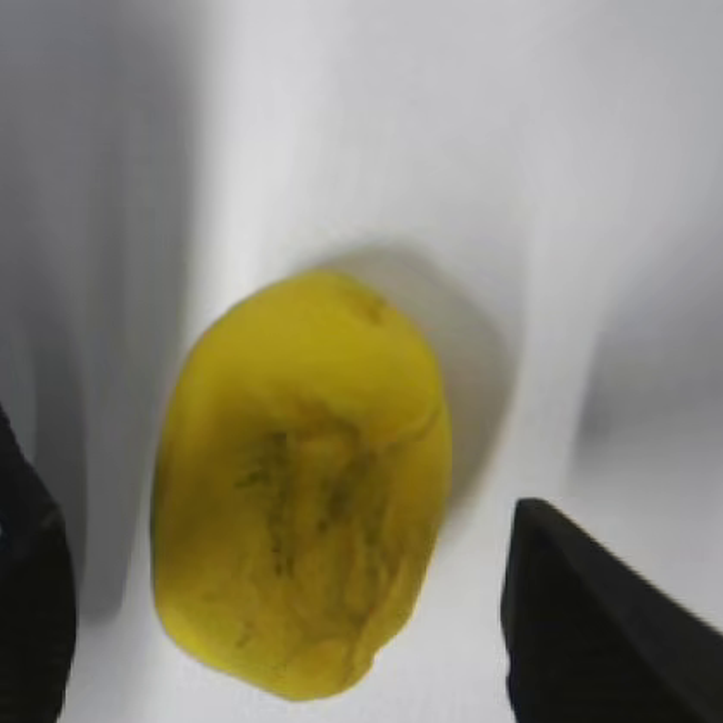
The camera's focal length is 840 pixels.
The lemon less wide than 100 mm? Answer: yes
Could you tell me how long the lemon is in the real world, in mm? Answer: 64
